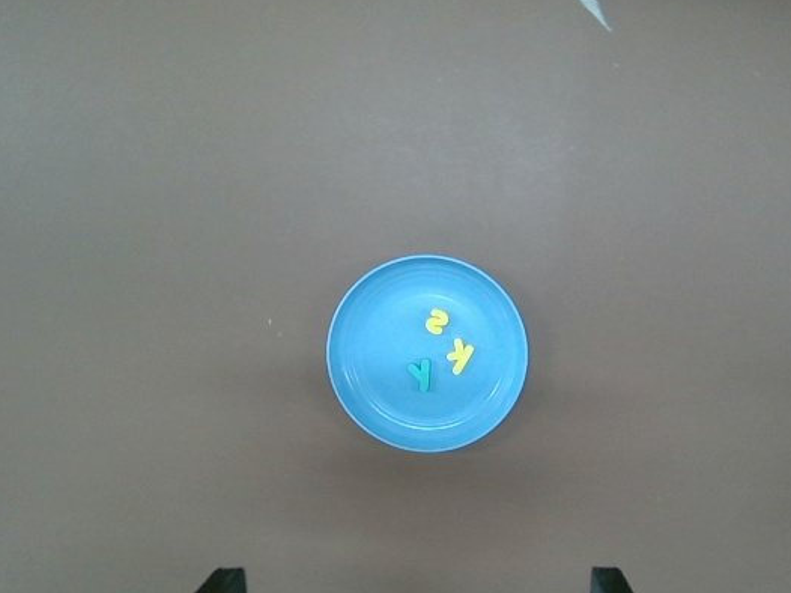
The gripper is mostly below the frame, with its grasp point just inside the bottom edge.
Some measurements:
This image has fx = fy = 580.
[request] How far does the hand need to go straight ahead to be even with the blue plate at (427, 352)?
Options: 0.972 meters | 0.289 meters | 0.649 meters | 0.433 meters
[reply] 0.433 meters
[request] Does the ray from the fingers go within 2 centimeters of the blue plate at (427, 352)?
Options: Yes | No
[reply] No
